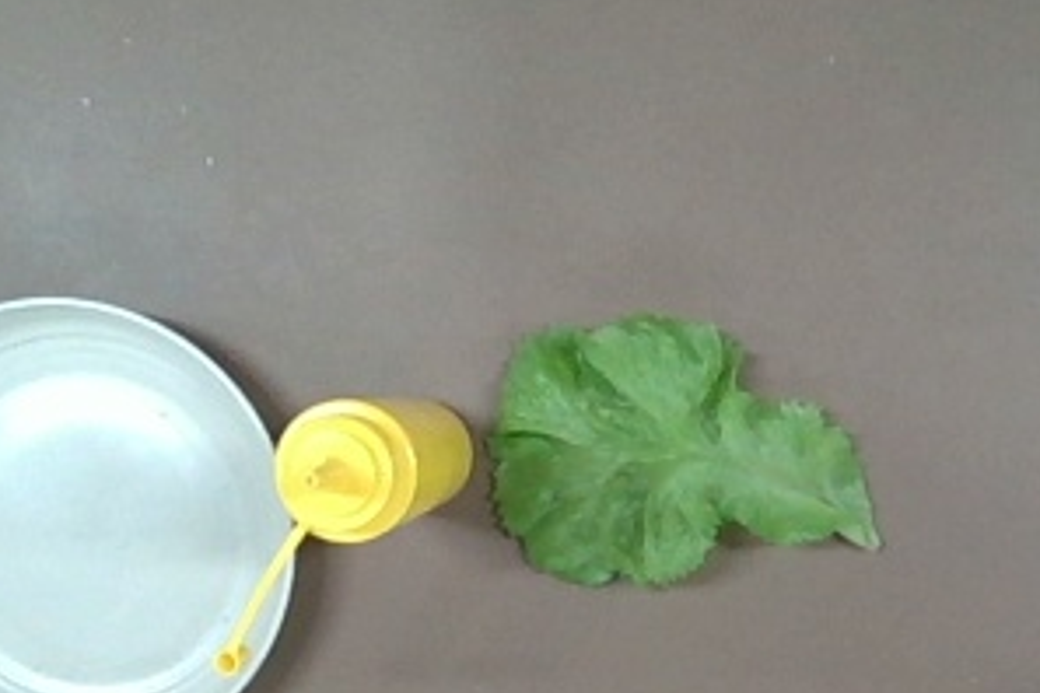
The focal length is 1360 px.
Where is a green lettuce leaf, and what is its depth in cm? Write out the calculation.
Position in the image: (635, 442)
Opposite edges: (494, 474), (833, 422)
Span in the image = √((833 − 494)² + (474 − 422)²) = 343 px
True span ≈ 14.3 cm
Distance = focal length × true span / span in the image = 1360 × 14.3 / 343 = 56.7 cm
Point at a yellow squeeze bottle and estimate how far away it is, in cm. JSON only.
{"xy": [362, 467], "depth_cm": 43.3}
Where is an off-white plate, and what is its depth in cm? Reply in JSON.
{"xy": [61, 512], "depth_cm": 58.7}
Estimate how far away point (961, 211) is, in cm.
56.4
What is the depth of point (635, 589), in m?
0.587
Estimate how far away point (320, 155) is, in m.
0.572
